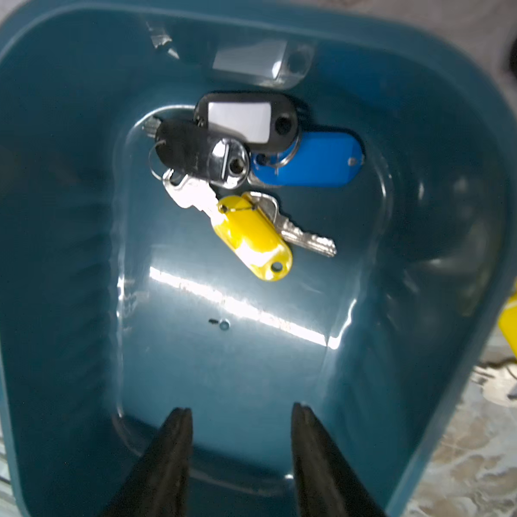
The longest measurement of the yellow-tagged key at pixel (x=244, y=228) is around 4.8 centimeters.
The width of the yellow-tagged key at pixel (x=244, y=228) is 2.2 centimeters.
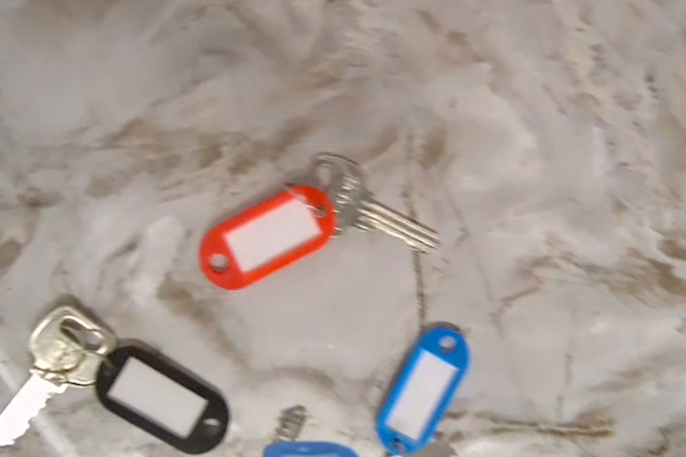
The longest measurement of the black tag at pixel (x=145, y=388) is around 4.7 centimeters.
